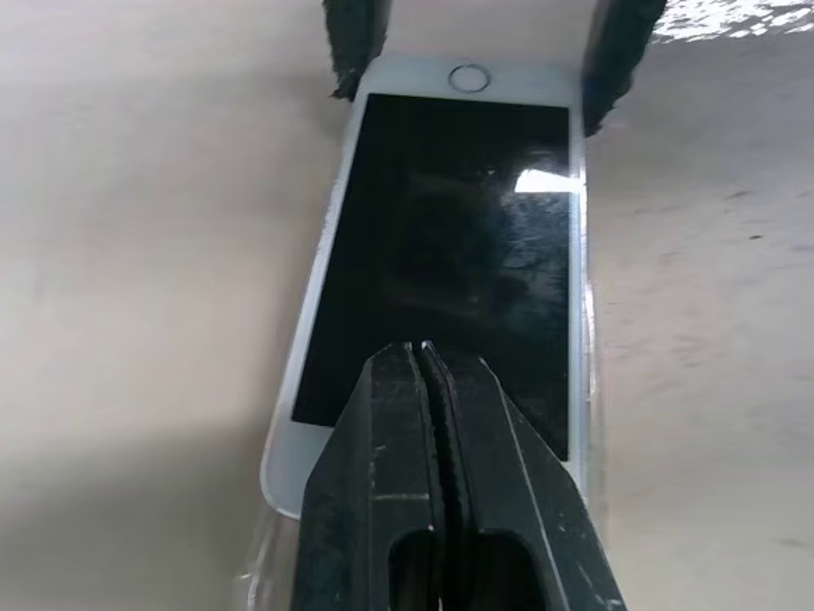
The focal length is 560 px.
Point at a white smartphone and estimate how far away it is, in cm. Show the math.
Location: (451, 241)
Opposite edges: (308, 285), (584, 292)
Size in pixels = √((584 - 308)² + (292 - 285)²) = 276 px
Physical size ≈ 5.5 cm
Depth = focal length · physical size / size in pixels = 560 · 5.5 / 276 = 11.2 cm
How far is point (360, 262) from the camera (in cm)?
11.5
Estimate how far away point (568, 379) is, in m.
0.10
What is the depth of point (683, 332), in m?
0.11
